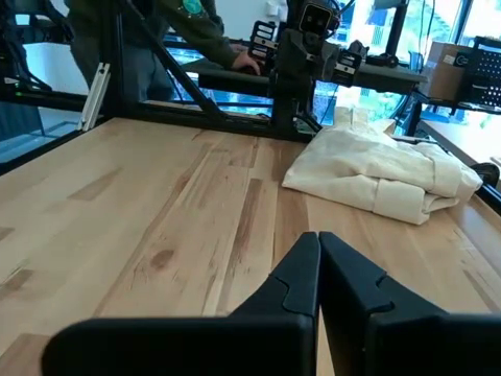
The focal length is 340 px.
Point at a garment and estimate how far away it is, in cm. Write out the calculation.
Position in the image: (398, 179)
Edges: (310, 143), (474, 191)
Apparent span = sqrt((474 - 310)**2 + (191 - 143)**2) = 171 px
True span ~ 27.3 cm
Distance from the camera = focal length * true span / apparent span = 340 * 27.3 / 171 = 54.3 cm
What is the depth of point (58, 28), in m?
0.78
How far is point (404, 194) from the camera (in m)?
0.48
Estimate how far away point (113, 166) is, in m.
0.51
